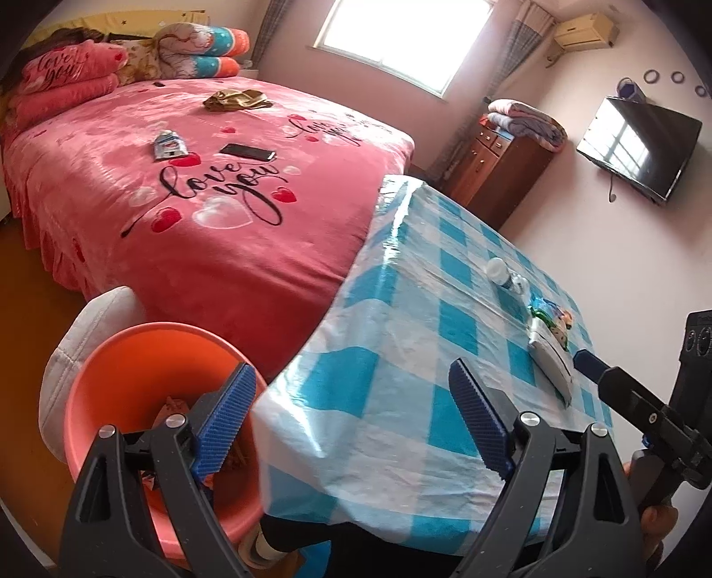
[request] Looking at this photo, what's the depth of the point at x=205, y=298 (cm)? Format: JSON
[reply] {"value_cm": 33.5}
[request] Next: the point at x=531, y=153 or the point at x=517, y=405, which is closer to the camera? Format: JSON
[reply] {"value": "point at x=517, y=405"}
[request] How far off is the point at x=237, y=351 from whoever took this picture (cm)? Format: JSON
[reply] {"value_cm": 24.4}
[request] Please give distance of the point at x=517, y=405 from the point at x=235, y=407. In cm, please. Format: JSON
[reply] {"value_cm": 28.1}
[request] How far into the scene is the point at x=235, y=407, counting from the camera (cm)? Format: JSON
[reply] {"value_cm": 9.1}
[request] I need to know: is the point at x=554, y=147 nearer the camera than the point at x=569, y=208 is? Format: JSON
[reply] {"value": false}
